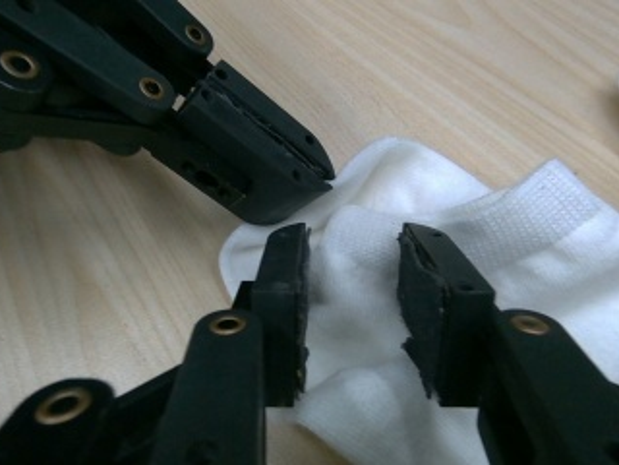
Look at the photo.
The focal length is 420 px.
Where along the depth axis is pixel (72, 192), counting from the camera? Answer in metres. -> 0.13 m.
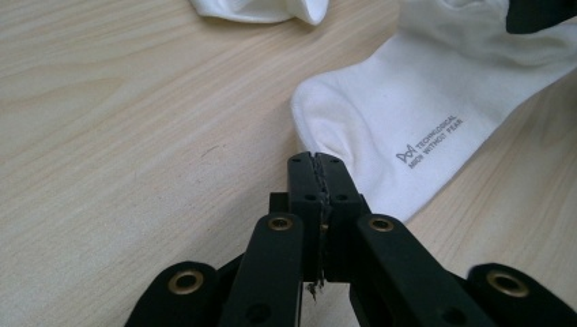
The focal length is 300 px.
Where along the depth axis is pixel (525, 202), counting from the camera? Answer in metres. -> 0.15 m.
